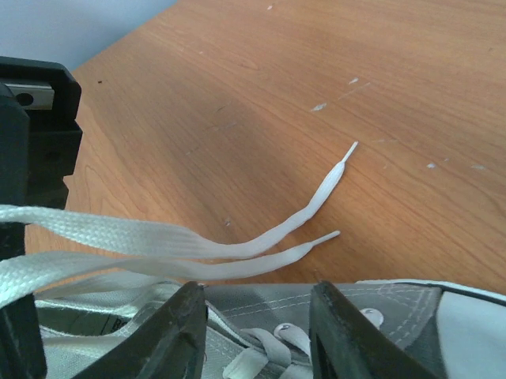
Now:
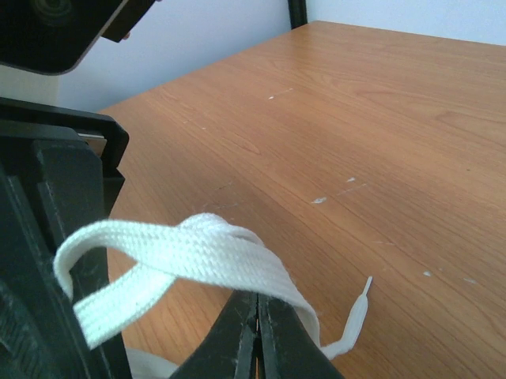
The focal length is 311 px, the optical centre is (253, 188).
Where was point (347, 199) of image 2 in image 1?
[349, 101]
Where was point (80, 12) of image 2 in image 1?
moved
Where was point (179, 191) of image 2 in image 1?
[179, 119]
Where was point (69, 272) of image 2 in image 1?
moved
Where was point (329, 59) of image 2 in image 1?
out of view
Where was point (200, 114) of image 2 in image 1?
[197, 39]
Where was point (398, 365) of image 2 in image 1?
[394, 255]
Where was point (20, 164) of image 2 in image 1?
moved
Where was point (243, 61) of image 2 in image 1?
out of view
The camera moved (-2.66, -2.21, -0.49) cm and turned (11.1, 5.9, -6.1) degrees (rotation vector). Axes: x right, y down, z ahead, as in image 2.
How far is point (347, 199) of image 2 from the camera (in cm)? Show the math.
In image 1: (349, 101)
Lens distortion: small
Without the rotation = (349, 101) rotated by (-11.1, -5.9, 6.1) degrees = (318, 173)
Parallax in x = 318 − 347 = -29 px
Pixels from centre = 318 − 253 = 65 px
Depth = (focal length × move right − pixels from centre × move ahead) ÷ parallax = (311 × (-2.66) − 65 × (-0.49)) ÷ (-29) = (-827.26 − (-31.85)) ÷ (-29) = -795.41 ÷ (-29) = 27.4 cm
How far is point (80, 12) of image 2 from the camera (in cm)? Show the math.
In image 1: it moved, so can't triangulate
Depth by eye ≈ 7.4 cm
